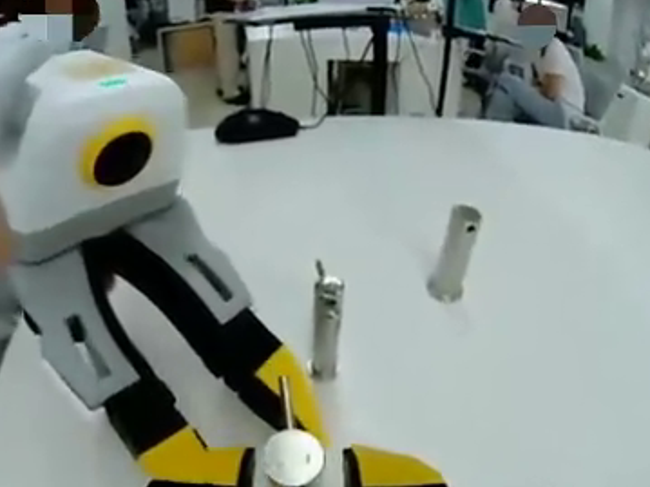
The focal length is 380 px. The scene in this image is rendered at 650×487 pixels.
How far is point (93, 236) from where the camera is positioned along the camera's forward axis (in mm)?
128

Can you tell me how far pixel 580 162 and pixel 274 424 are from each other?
0.615m

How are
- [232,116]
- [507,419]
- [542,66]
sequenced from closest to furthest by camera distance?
[507,419], [232,116], [542,66]

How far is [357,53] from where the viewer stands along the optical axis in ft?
5.955

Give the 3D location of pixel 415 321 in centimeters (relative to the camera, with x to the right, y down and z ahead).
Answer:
(5.8, 4.9, 23.7)

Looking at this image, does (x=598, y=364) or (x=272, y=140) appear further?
(x=272, y=140)

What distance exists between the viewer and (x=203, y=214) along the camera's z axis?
334 mm

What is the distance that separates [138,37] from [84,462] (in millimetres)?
5635

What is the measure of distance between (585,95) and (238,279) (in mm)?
2524

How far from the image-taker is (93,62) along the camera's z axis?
0.339ft

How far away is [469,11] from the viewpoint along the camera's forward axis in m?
1.487

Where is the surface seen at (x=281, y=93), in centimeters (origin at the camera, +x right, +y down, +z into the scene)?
(-21.7, -81.2, 194.8)

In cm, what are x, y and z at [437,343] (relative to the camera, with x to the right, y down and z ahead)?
(7.0, 5.9, 22.3)

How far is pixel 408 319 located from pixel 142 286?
0.527ft

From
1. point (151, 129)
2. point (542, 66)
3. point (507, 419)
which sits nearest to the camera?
point (151, 129)

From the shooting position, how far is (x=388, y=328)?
23.1cm

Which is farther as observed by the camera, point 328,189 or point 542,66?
point 542,66

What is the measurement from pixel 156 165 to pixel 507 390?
0.212 metres

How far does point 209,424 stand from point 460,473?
0.129m

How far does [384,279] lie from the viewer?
26.9cm

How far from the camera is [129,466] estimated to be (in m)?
0.146

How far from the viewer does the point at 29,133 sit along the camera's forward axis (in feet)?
0.276

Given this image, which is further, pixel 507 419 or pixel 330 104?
pixel 330 104
